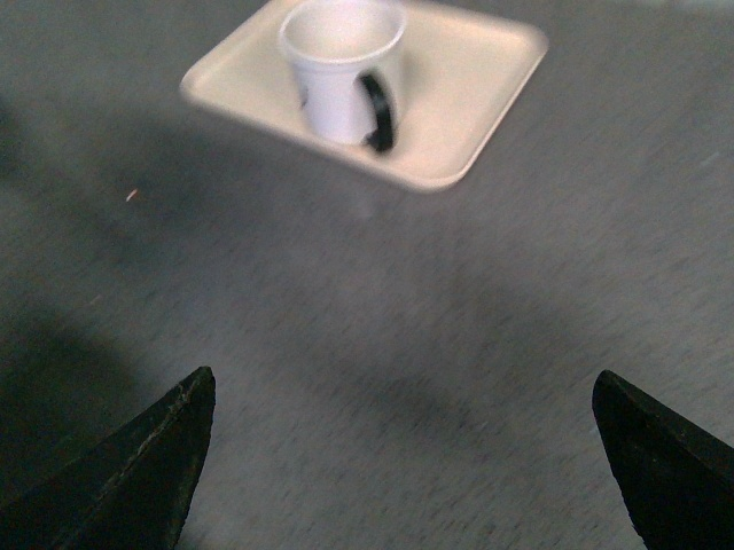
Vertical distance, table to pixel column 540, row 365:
0 cm
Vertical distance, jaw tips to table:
18 cm
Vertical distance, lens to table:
28 cm
